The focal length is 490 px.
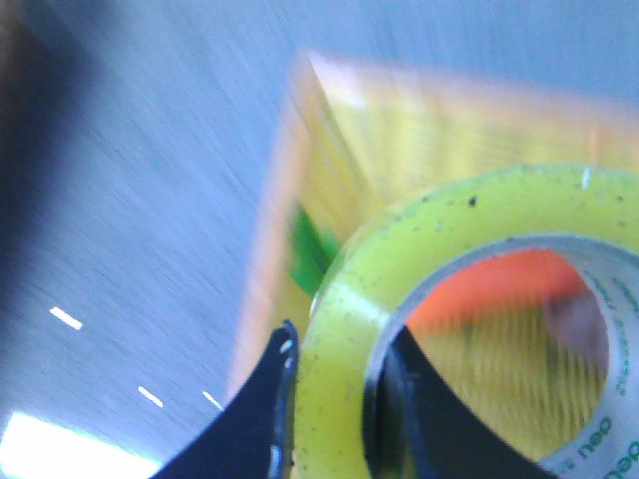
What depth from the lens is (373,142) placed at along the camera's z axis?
0.957 feet

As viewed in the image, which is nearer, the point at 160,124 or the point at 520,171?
the point at 520,171

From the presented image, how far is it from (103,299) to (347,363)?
0.925ft

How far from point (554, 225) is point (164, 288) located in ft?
0.93

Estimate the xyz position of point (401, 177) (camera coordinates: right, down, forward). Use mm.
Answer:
(49, -32, 304)

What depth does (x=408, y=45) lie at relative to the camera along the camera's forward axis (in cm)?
37.5

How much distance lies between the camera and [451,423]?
72 mm

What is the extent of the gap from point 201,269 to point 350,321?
254mm

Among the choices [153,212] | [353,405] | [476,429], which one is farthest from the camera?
[153,212]

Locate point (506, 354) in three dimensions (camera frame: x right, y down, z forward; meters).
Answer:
(0.105, 0.072, 0.283)

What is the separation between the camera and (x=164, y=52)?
377 mm

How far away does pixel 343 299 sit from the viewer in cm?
9.1

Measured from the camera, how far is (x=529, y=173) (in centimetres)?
9.0

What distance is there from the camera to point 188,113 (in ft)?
1.20

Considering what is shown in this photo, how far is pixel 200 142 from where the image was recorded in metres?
0.36

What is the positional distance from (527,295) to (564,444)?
0.511 ft

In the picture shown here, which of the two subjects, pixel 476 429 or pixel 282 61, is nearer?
pixel 476 429

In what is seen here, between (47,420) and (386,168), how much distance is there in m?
0.27

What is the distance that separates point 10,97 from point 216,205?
0.567 feet

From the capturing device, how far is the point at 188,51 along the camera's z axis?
1.241 ft

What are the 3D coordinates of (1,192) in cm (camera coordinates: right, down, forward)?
(-22.7, -2.6, 34.8)

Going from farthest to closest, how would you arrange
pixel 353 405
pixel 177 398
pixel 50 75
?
pixel 50 75 > pixel 177 398 > pixel 353 405

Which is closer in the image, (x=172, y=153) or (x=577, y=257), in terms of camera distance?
(x=577, y=257)
